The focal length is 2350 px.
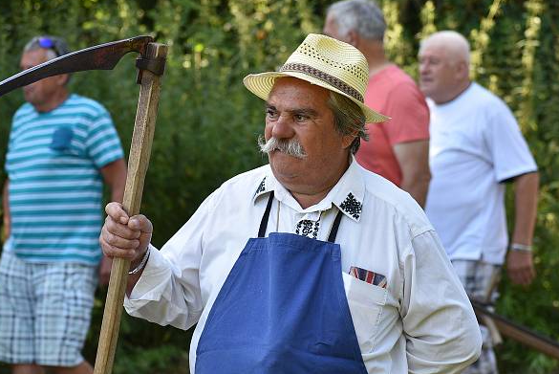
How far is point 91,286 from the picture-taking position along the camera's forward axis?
10554 mm

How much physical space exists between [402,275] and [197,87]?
9472 millimetres

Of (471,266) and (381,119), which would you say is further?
(471,266)

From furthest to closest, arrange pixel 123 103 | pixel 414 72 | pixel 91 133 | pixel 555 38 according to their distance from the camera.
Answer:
pixel 555 38 → pixel 414 72 → pixel 123 103 → pixel 91 133

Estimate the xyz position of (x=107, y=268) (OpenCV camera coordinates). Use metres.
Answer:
(-0.78, 0.37, 10.62)

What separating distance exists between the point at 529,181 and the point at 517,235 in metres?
0.49

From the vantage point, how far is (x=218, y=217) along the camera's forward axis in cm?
621

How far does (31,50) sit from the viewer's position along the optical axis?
10593mm

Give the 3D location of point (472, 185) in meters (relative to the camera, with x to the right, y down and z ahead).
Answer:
(0.94, -0.01, 11.40)

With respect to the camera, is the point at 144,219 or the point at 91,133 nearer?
the point at 144,219

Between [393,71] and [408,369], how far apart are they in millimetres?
4024

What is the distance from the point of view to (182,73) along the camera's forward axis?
15507mm

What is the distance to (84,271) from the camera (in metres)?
10.4

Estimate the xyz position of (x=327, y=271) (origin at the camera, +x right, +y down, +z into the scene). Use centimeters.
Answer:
(12, 21, 582)

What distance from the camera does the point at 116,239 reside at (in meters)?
5.75

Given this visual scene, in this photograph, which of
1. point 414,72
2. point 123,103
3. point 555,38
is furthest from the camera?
point 555,38

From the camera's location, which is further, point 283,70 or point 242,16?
point 242,16

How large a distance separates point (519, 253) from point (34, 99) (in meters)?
2.98

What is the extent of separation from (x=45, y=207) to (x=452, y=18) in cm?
1060

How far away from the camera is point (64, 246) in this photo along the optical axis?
10.3m

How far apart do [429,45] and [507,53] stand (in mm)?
10932

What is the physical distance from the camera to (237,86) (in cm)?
1547

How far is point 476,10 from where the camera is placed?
898 inches
